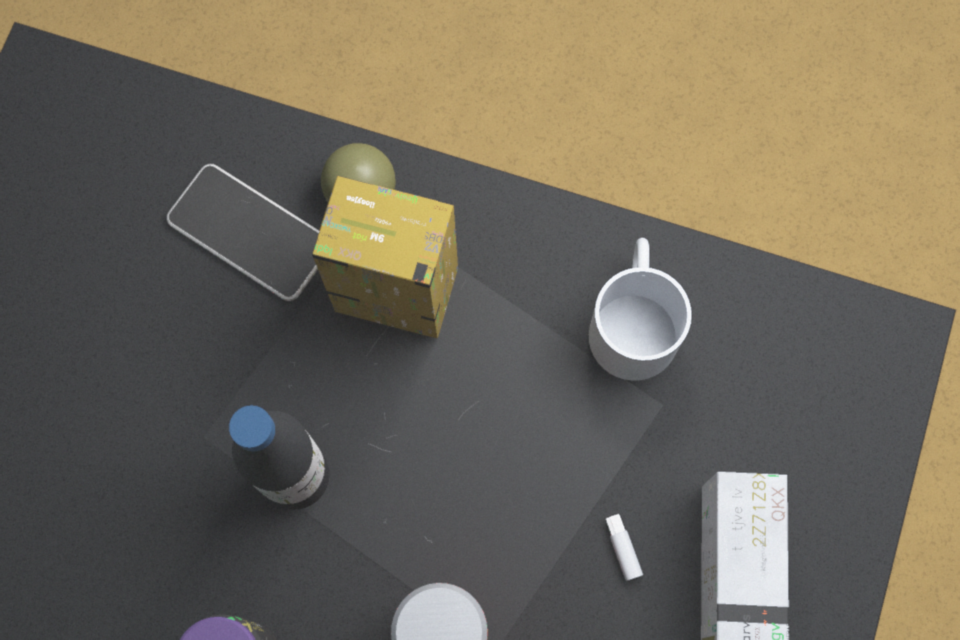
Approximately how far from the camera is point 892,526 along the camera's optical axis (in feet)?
3.85

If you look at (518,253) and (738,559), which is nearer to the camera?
(738,559)

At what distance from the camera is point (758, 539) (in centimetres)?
108.7

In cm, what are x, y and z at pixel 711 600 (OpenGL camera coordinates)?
(18.8, -22.7, -110.3)

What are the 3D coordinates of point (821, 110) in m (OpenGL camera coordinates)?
(0.575, 0.353, -2.292)

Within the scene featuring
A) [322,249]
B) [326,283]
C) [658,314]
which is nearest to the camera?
[322,249]

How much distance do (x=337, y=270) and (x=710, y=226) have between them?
1.26 metres

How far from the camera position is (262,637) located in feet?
3.46

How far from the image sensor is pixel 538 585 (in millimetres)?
1161

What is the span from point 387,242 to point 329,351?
18.6 centimetres

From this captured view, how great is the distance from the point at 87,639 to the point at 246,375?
261 millimetres

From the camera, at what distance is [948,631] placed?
2.07 m

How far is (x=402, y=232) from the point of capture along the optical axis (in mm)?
1067

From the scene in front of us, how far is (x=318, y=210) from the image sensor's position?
1.25 meters

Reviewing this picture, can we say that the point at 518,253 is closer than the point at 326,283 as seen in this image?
No

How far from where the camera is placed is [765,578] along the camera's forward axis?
107.9 centimetres

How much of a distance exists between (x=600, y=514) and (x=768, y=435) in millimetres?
164

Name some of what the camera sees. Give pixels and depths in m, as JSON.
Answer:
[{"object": "box", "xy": [387, 256], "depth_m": 1.061}, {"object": "mug", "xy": [639, 320], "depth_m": 1.217}]
